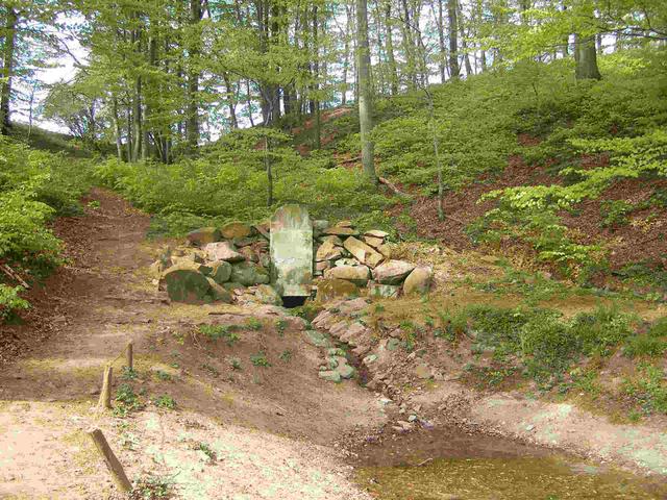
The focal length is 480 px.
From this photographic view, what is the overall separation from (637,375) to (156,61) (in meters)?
18.7

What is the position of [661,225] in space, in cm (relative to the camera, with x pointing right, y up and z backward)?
(666, 50, -984)

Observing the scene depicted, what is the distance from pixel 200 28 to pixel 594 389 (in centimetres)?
1256

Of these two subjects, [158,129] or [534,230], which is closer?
[534,230]

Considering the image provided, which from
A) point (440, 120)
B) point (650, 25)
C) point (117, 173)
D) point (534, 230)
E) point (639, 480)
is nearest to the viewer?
point (639, 480)

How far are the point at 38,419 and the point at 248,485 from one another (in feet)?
6.79

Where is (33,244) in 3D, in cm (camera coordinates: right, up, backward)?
(-504, 10, -814)

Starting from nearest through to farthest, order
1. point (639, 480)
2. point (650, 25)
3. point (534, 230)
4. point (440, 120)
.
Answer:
point (639, 480) < point (650, 25) < point (534, 230) < point (440, 120)

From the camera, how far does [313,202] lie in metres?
14.3

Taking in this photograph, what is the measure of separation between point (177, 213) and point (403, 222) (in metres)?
6.26

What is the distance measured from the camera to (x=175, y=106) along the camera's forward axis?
58.1 ft

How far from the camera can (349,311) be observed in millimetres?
9570

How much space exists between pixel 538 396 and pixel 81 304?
7.38 metres

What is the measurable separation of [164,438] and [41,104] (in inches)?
1317

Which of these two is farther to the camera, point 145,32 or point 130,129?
point 130,129

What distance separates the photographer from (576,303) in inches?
322

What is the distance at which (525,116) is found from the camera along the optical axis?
17188 mm

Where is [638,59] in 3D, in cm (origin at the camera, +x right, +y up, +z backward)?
(847, 529, -1346)

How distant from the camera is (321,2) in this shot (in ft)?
50.9

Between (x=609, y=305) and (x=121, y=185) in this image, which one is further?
(x=121, y=185)

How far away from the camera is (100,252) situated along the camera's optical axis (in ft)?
36.0

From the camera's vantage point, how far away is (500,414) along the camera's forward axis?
654 cm

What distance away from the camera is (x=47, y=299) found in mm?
8016
